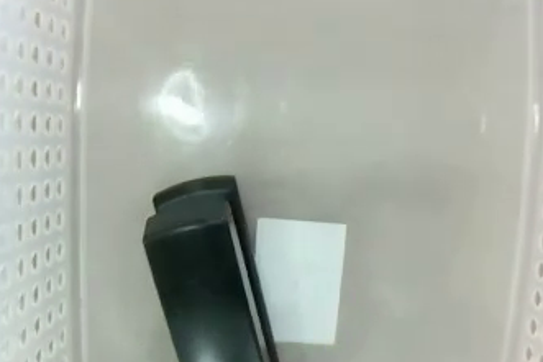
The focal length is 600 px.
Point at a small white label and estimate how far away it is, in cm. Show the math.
Location: (297, 253)
Edges: (293, 341), (301, 221)
Size in the image = √((301 − 293)² + (341 − 221)²) = 120 px
Physical size ≈ 4.9 cm
Depth = focal length × physical size ÷ size in the image = 600 × 4.9 ÷ 120 = 24.5 cm
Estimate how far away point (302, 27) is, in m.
0.218
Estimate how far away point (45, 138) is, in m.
0.203
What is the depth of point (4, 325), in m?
0.181
